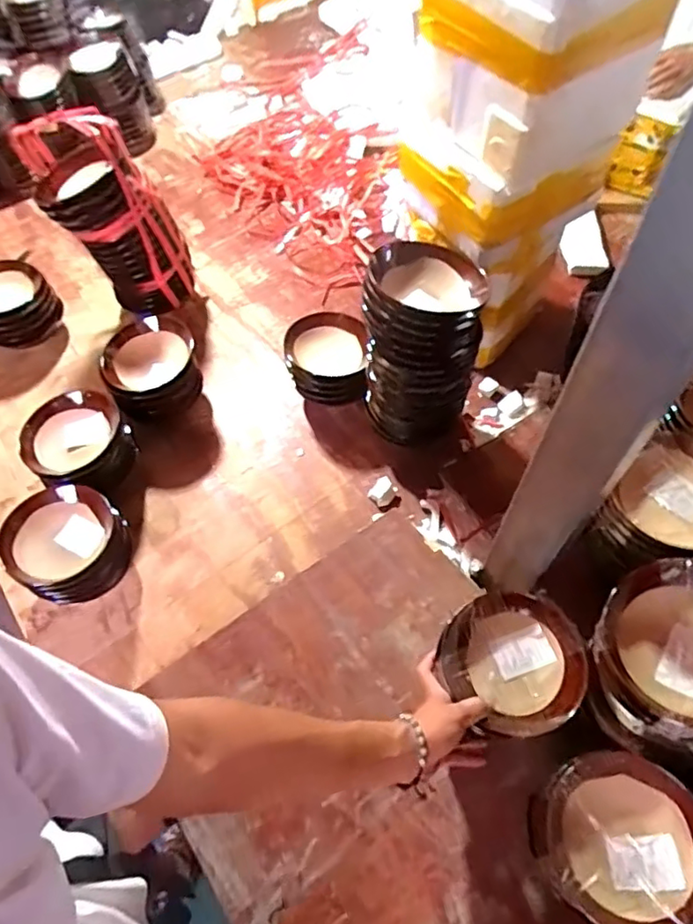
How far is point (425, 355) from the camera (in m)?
0.850
